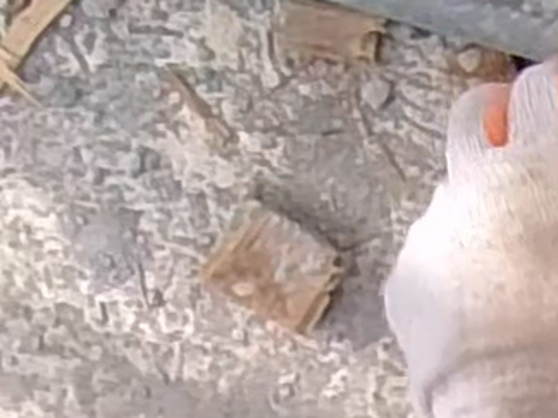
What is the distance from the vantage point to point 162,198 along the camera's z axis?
0.446 m

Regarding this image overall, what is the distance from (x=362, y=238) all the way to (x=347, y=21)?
0.083 m

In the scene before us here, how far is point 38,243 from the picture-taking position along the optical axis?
0.451 meters

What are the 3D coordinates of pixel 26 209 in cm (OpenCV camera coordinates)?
(-9.9, 0.0, 45.0)

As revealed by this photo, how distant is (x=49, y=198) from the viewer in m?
0.449

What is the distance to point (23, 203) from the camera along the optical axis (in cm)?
45.0

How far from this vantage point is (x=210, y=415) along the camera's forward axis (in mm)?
450

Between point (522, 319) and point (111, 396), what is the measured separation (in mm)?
197

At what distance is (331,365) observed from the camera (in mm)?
446

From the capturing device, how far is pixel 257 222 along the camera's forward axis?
0.418m

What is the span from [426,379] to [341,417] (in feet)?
0.351

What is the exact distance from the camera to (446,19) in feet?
1.255

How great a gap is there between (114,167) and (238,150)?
49 millimetres

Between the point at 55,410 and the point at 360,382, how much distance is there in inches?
4.82

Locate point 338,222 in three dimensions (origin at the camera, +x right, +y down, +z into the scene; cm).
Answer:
(2.3, 0.5, 44.4)

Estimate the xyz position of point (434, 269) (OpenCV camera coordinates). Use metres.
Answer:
(0.046, 0.018, 0.339)

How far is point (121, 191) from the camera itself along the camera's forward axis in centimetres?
44.6

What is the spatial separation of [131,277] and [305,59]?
108mm
